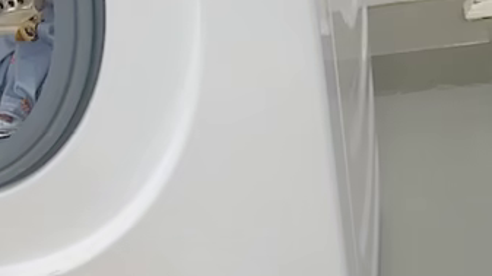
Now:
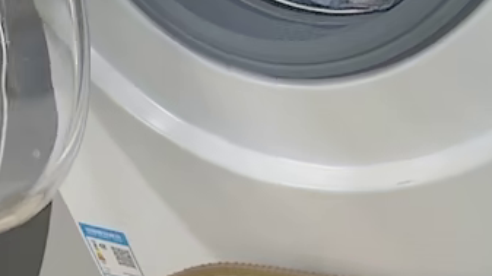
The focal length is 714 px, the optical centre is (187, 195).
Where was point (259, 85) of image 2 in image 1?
out of view
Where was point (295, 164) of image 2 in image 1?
out of view
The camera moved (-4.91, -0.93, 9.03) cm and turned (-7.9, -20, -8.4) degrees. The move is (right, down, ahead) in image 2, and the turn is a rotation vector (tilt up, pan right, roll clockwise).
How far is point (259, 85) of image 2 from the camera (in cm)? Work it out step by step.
In image 1: out of view, so can't triangulate
Depth by eye ≈ 48.9 cm
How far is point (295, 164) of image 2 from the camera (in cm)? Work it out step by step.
In image 1: out of view, so can't triangulate
Depth by eye ≈ 50.6 cm
